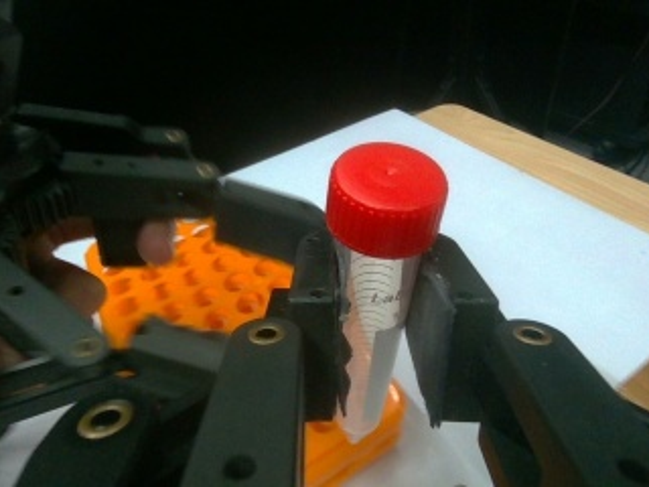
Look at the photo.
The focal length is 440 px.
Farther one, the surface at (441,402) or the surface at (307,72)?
the surface at (307,72)
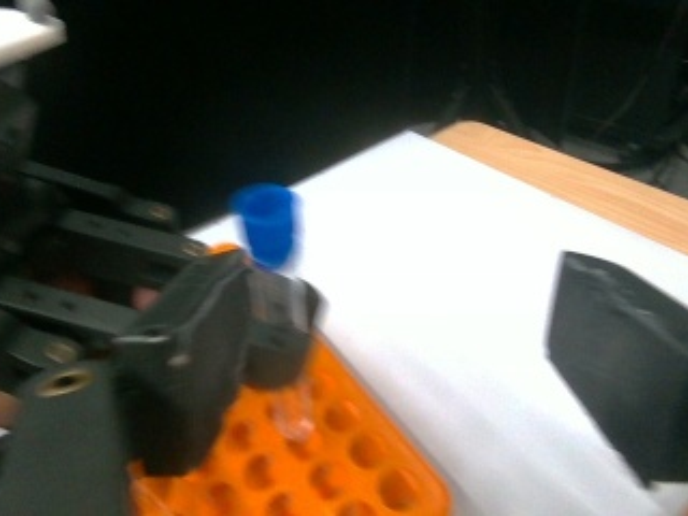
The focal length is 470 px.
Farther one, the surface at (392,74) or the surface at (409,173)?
the surface at (392,74)
